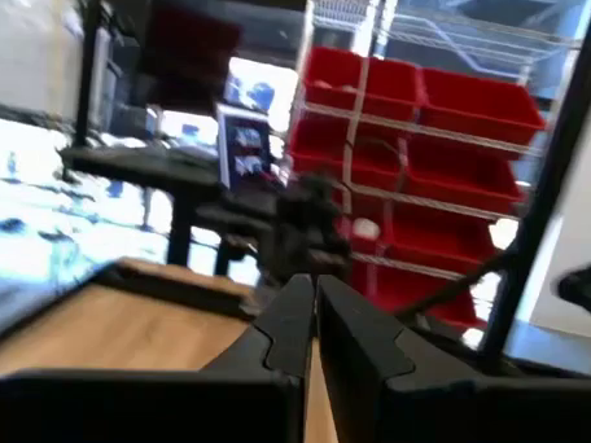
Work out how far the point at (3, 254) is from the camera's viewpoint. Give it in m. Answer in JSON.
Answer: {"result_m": 2.84}
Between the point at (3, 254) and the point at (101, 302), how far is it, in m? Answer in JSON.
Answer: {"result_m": 2.74}
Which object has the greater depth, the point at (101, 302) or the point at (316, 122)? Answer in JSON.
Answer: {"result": "point at (316, 122)"}
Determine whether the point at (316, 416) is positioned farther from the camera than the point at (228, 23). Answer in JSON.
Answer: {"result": false}
